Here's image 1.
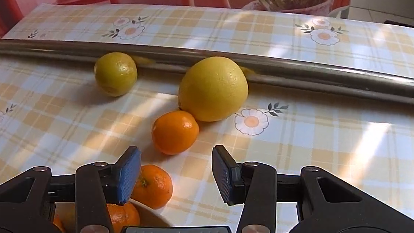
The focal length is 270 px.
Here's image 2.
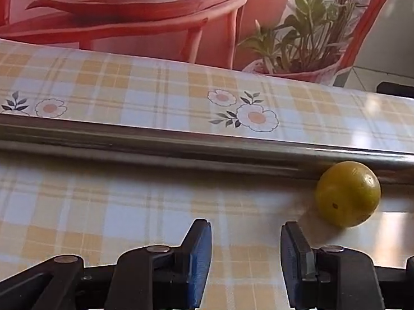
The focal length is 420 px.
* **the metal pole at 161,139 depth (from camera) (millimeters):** 284
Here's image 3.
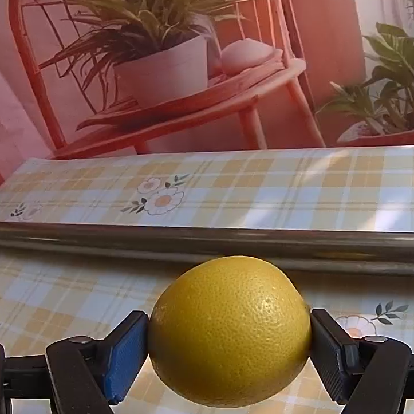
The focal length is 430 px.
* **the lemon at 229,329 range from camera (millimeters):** 110
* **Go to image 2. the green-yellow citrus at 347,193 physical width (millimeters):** 48
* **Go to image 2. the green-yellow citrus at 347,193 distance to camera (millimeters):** 272
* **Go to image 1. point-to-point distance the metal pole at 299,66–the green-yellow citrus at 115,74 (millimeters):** 178
